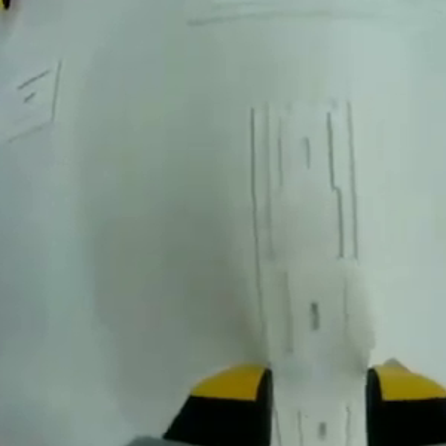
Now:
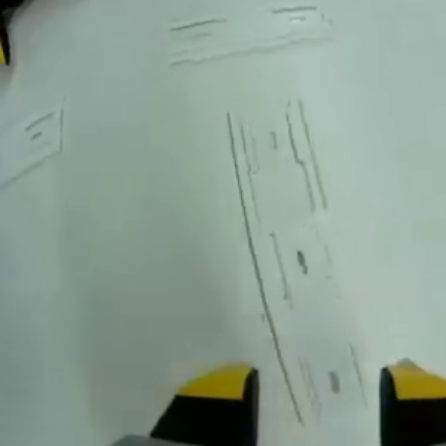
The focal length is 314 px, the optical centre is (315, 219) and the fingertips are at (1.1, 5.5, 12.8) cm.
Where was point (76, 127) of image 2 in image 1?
[79, 88]
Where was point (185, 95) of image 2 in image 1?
[207, 67]
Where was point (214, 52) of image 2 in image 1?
[253, 12]
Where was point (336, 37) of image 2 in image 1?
[411, 17]
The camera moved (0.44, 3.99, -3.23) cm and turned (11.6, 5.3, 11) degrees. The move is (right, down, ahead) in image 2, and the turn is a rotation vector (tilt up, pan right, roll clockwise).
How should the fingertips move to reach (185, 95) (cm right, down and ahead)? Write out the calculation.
In image 1: (207, 67)
Lens distortion: noticeable, but triangulation still works here
Corrected for the turn = (207, 67) rotated by (-11.6, -5.3, -11) degrees = (161, 160)
Shift in y = 160 - 95 = 65 px
Pixels from centre = 160 - 219 = -59 px
Depth = (focal length * move down - pixels from centre * move ahead) / shift = (314 * 3.99 - (-59) * (-3.23)) / 65 = (1252.86 - 190.57) / 65 = 1062.29 / 65 = 16.3 cm
Right of the camera ~ -7.6 cm
Down from the camera ~ -7.3 cm
Offset = (right, down, depth) - fingertips = (-7.6, -7.3, 16.3) - (1.1, 5.5, 12.8) = (-8.7, -12.8, 3.5) cm
Is that point where the fingertips would close? no
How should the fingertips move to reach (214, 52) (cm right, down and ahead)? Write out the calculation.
In image 1: (253, 12)
Lens distortion: noticeable, but triangulation still works here
Corrected for the turn = (253, 12) rotated by (-11.6, -5.3, -11) degrees = (200, 106)
Shift in y = 106 - 52 = 54 px
Pixels from centre = 106 - 219 = -113 px
Depth = (focal length * move down - pixels from centre * move ahead) / shift = (314 * 3.99 - (-113) * (-3.23)) / 54 = (1252.86 - 364.99) / 54 = 887.87 / 54 = 16.4 cm
Right of the camera ~ -6.1 cm
Down from the camera ~ -10.1 cm
Offset = (right, down, depth) - fingertips = (-6.1, -10.1, 16.4) - (1.1, 5.5, 12.8) = (-7.2, -15.6, 3.6) cm
Is that point where the fingertips would close? no
